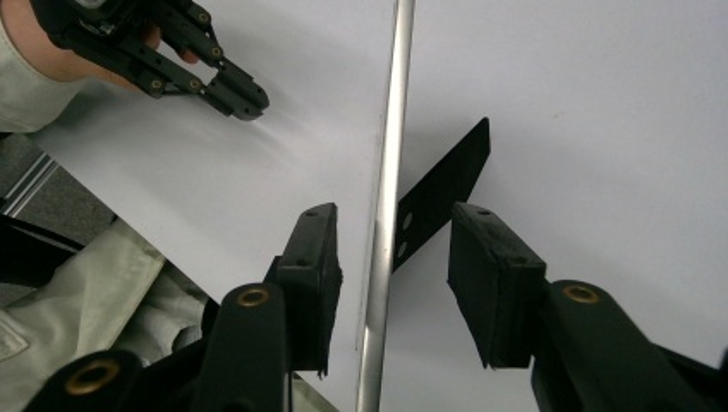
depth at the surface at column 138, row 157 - 334 millimeters
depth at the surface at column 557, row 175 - 265 millimeters
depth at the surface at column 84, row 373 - 54 millimeters
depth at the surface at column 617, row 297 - 241 millimeters
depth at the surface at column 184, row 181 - 320 millimeters
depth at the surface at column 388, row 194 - 117 millimeters
